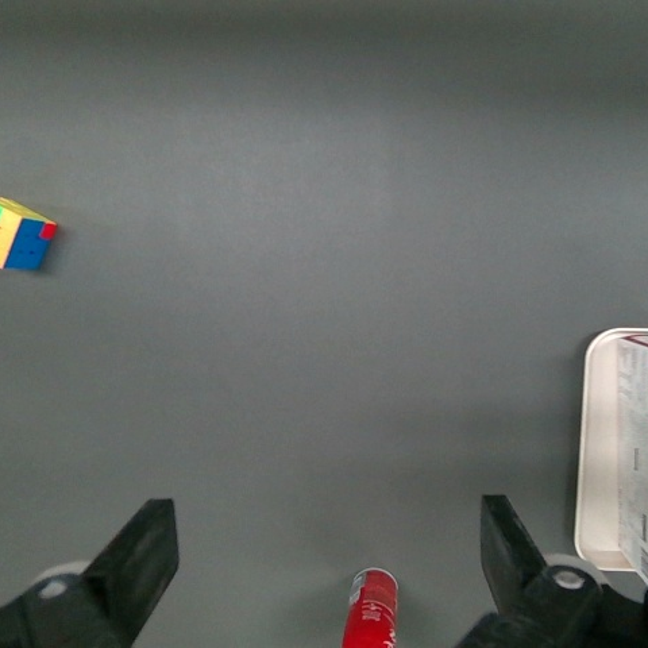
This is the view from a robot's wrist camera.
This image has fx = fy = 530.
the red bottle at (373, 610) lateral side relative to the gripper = right
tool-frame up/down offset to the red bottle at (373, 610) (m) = 0.281 down
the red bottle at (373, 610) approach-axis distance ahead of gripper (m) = 0.311
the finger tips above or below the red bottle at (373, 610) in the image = above
